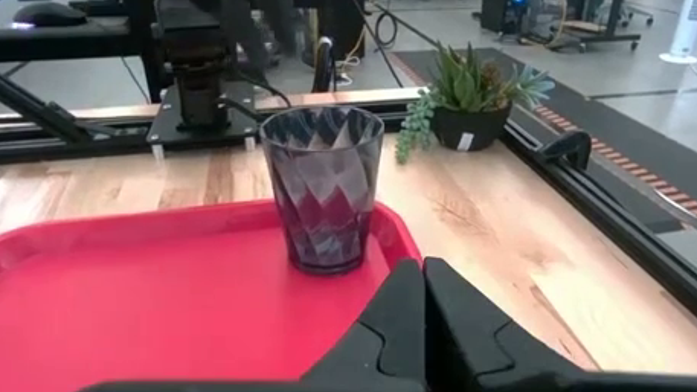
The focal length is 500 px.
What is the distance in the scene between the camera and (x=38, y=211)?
1.556 ft

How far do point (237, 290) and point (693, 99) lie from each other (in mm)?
3645

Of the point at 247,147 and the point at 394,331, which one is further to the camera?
the point at 247,147

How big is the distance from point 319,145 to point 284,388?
35.9 cm

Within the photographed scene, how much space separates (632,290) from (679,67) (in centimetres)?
418.9

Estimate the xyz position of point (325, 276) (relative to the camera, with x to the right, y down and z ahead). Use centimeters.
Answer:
(-1.7, 6.1, 37.8)

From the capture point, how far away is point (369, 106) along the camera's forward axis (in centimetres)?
68.1

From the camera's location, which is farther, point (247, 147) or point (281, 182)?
point (247, 147)

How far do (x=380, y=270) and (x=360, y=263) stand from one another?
17 mm

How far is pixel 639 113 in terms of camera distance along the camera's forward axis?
292.1cm

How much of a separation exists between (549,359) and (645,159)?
9.035 ft

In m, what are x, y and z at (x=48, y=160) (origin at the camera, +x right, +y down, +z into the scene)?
(-0.340, -0.040, 0.569)

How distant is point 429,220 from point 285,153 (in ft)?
0.60

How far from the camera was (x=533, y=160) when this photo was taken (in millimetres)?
544

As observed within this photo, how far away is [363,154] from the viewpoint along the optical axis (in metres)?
0.33

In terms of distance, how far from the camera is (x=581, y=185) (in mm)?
482

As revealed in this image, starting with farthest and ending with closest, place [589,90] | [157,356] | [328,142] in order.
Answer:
1. [589,90]
2. [328,142]
3. [157,356]

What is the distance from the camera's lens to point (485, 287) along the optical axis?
0.37 meters

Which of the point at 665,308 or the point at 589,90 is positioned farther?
the point at 589,90

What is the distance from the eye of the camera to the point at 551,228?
0.44 metres

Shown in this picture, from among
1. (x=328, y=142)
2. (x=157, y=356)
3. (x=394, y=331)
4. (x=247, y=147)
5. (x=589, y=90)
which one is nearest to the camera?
(x=394, y=331)

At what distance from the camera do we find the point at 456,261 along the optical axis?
40.2cm

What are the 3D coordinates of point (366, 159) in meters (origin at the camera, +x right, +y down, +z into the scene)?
(0.012, -0.025, 0.334)
